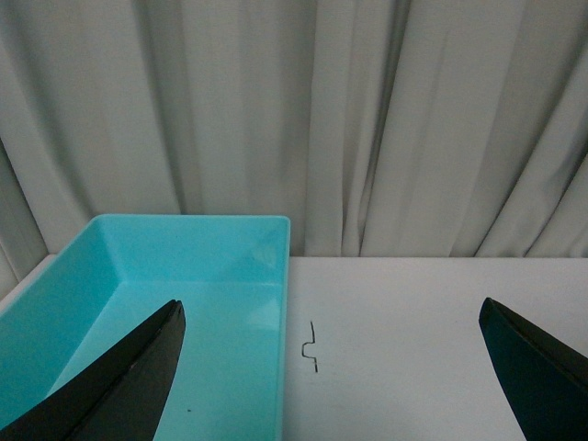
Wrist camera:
Can you tell how much farther the camera is from the empty turquoise bin located at 266,241 than from the point at 459,83? 0.069 m.
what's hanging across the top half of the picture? a grey curtain
Distance of the grey curtain located at 303,110 from the lens? The grey curtain located at 303,110 sits about 0.438 m away.
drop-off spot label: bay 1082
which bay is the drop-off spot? the drop-off spot is bay 1082.
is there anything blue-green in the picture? yes, there's something turquoise on the left.
Could you check which is nearer to the camera, the point at 370,290 or the point at 185,427? Looks like the point at 185,427.
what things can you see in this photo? there's a turquoise bin, a white table with a thin dark squiggle on it, a grey curtain and two black gripper fingers.
